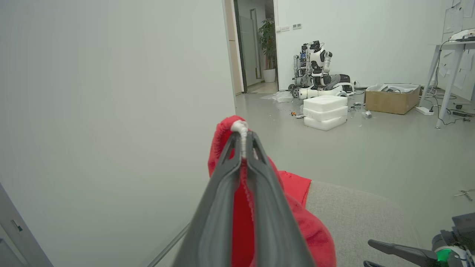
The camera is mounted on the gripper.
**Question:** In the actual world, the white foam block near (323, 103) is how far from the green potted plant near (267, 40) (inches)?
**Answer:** 138.8 inches

